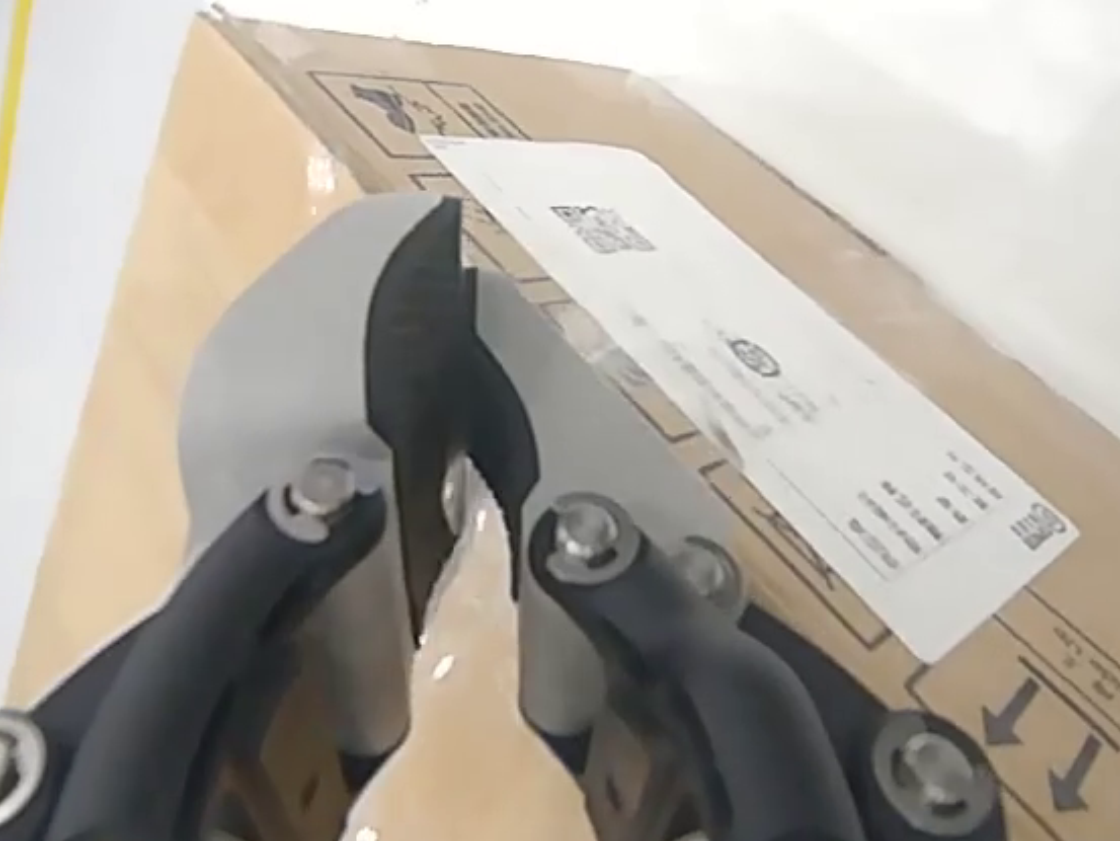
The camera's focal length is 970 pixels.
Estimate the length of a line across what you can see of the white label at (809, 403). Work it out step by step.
Actual size: about 13.0 cm
Edges: (550, 144), (1006, 600)
Apparent size = sqrt((1006 - 550)^2 + (600 - 144)^2) = 645 px
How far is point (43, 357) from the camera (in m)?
2.135
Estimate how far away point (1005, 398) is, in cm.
22.2
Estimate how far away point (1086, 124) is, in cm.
23.7
